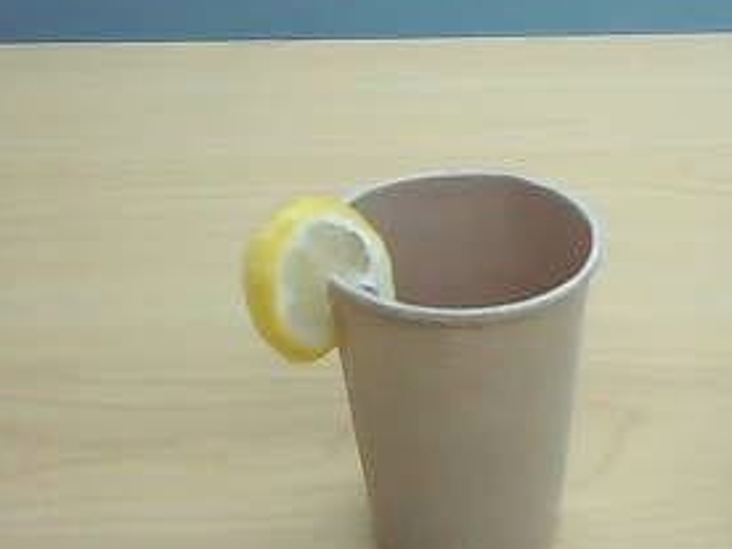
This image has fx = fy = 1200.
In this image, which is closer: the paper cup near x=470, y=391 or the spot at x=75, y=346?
The paper cup near x=470, y=391

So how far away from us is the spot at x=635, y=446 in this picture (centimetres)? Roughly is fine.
Approx. 37 centimetres

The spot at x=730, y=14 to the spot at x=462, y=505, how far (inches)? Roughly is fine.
Approx. 19 inches

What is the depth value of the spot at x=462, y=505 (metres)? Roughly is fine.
Approx. 0.31 metres

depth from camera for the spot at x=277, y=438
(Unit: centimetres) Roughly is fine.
Approx. 39 centimetres

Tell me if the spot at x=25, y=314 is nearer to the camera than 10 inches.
No

